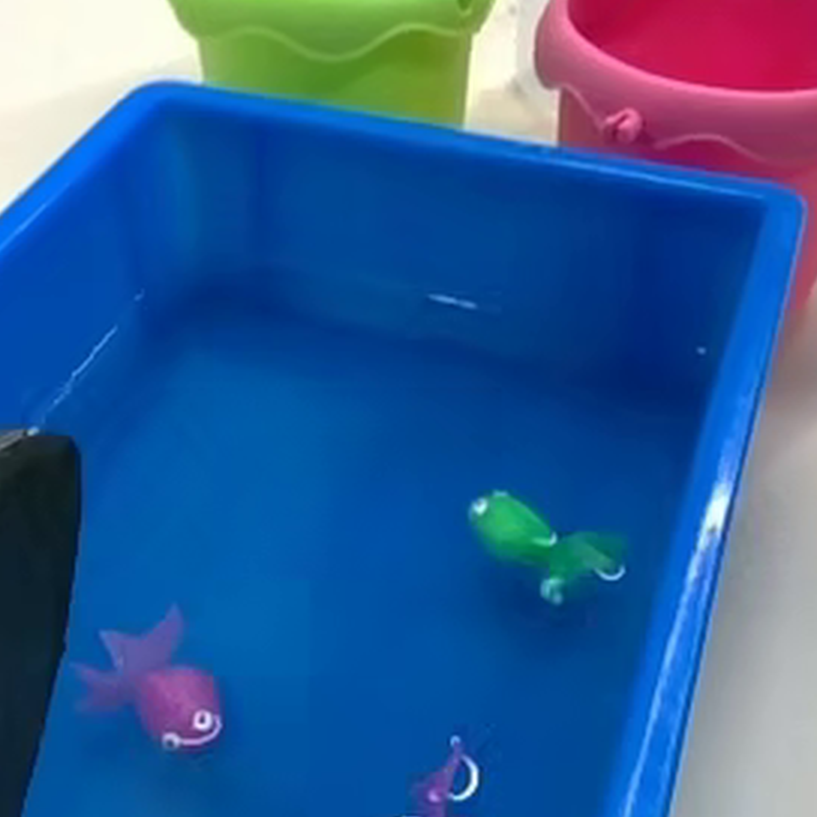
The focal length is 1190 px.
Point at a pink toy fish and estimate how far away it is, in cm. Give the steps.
Location: (175, 698)
Edges: (90, 711), (203, 672)
Apparent span = √((203 - 90)² + (711 - 672)²) = 120 px
True span ≈ 2.9 cm
Distance = focal length × true span / apparent span = 1190 × 2.9 / 120 = 28.8 cm
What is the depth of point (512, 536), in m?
0.292
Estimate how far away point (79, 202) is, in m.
0.315
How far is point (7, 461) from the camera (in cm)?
8.0
